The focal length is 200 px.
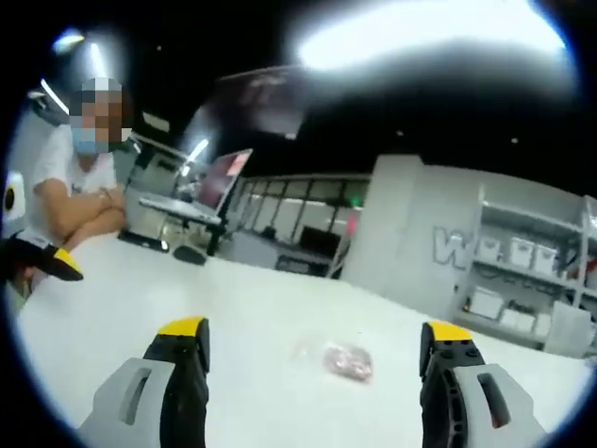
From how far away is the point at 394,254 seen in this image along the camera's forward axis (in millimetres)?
2382

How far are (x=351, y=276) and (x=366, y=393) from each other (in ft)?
8.610

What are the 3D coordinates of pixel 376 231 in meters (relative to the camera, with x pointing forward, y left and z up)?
(2.645, -1.090, -0.101)

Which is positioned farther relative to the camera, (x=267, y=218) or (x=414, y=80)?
(x=267, y=218)

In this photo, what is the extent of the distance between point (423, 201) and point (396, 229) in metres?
0.614

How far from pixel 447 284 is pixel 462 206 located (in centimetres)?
107.6

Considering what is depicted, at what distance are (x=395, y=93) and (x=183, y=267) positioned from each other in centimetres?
263.3

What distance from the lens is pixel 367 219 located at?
280.2 centimetres

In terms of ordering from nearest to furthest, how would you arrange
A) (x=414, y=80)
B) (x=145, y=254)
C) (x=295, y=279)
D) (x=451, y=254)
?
1. (x=145, y=254)
2. (x=295, y=279)
3. (x=414, y=80)
4. (x=451, y=254)

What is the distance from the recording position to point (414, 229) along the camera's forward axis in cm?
241.8

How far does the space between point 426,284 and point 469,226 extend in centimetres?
96.0

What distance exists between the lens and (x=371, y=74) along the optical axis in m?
1.752

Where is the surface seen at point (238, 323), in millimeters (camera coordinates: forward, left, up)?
(290, 101, -163)

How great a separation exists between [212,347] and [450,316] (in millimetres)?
2613

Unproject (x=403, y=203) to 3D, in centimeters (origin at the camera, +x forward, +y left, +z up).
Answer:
(250.5, -144.8, 30.1)

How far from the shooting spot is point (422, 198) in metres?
2.458

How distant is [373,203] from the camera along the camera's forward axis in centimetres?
281.2

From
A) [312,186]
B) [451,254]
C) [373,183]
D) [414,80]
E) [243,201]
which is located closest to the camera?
[414,80]

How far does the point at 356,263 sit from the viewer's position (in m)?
2.677

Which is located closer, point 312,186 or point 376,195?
point 376,195

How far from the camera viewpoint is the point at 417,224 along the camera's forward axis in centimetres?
240.7

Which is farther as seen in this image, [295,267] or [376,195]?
[376,195]

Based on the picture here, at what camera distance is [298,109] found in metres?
0.558
